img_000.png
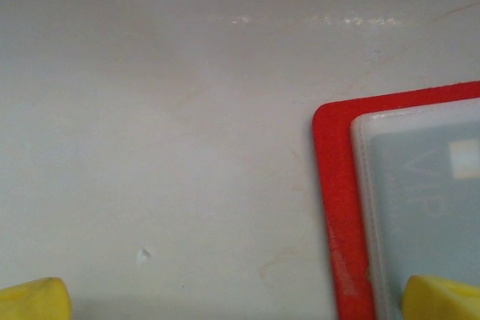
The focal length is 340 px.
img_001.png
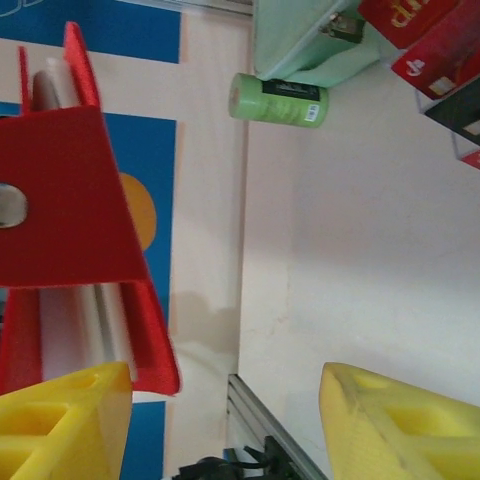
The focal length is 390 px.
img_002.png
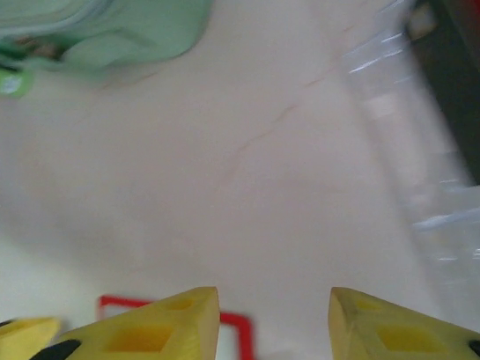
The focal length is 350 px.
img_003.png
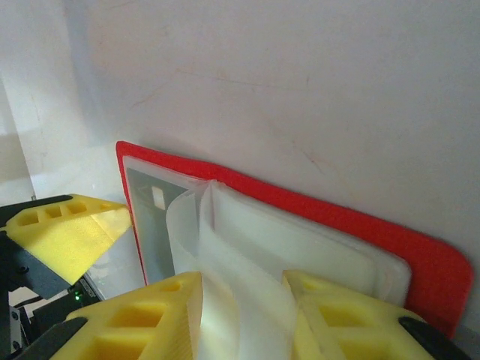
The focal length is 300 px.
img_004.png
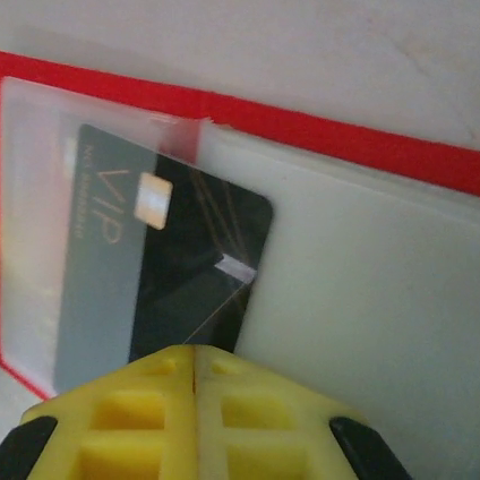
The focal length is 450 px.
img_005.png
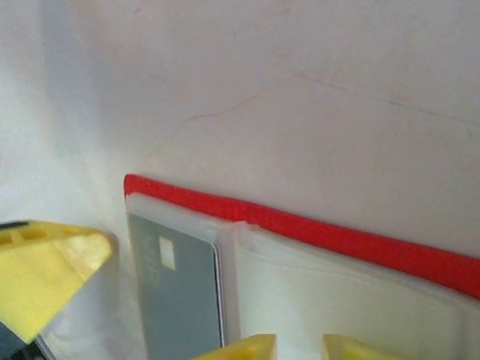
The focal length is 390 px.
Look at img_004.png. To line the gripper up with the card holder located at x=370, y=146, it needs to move 3.1 cm right.
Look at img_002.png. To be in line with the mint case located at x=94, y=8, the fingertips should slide 10.3 cm left.
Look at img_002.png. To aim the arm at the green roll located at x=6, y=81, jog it 27.0 cm left and 0.5 cm up.
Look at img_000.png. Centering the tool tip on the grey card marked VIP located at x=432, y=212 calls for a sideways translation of 6.3 cm right.
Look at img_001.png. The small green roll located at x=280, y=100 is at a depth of 43.7 cm.
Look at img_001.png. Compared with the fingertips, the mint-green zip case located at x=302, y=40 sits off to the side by 6.5 cm right.
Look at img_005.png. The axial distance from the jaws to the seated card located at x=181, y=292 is 4.6 cm.
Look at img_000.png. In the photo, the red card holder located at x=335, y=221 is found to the right of the gripper.
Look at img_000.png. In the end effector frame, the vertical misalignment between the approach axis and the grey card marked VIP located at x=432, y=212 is 1.4 cm up.
